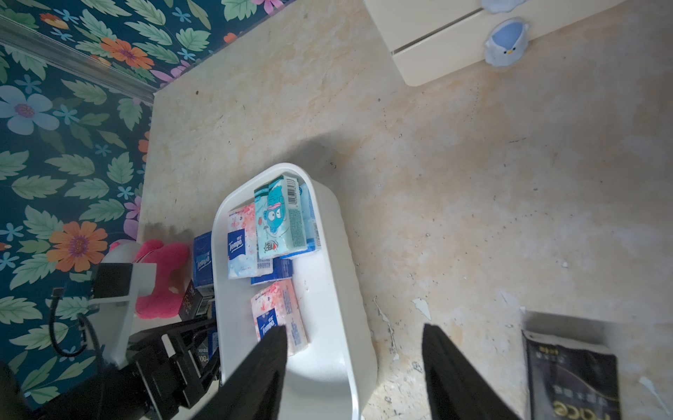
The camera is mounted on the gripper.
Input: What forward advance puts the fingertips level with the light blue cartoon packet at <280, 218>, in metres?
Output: 0.142
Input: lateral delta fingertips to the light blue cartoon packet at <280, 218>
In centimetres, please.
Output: left by 6.5
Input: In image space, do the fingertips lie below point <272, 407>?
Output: no
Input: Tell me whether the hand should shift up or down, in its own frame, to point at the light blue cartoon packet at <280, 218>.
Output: down
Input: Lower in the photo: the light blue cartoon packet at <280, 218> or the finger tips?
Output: the finger tips
